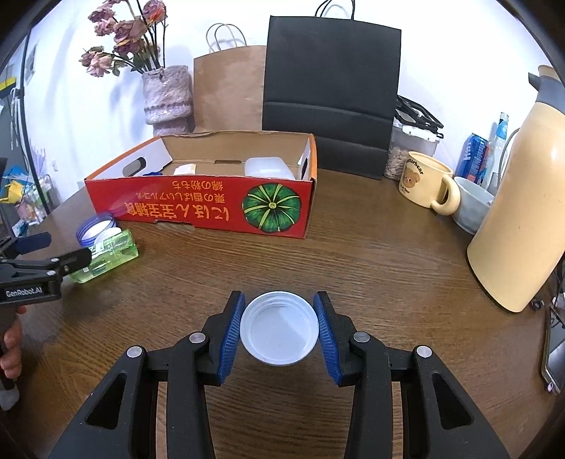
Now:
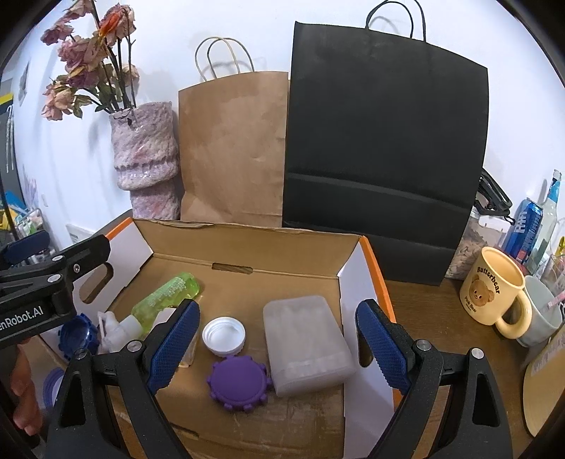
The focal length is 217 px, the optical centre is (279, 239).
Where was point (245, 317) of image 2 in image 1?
hidden
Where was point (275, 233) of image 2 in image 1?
[256, 135]
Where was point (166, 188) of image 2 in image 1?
[182, 123]
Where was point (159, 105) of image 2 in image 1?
[181, 67]
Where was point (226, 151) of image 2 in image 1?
[227, 95]
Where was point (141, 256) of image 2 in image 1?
[164, 160]
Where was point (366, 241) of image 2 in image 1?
[312, 136]
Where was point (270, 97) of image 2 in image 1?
[256, 61]
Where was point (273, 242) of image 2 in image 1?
[254, 141]
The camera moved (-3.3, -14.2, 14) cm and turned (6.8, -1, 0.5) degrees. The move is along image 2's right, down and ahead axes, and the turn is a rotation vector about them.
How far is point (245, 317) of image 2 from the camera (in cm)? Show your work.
Same point in image 1: hidden, so can't triangulate
Estimated depth ≈ 22.2 cm
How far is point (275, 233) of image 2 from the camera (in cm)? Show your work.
Same point in image 1: (256, 135)
Lens distortion: too large to triangulate
Estimated depth ≈ 25.1 cm
